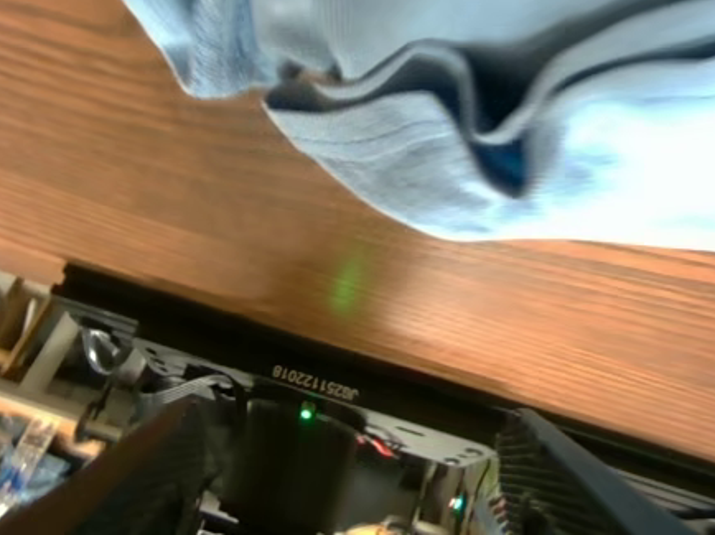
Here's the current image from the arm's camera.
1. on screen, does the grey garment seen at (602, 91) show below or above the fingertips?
above
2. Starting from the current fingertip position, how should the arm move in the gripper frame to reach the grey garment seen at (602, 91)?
right by 4.9 cm, up by 5.2 cm and forward by 3.6 cm
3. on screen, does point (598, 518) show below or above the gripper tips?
below
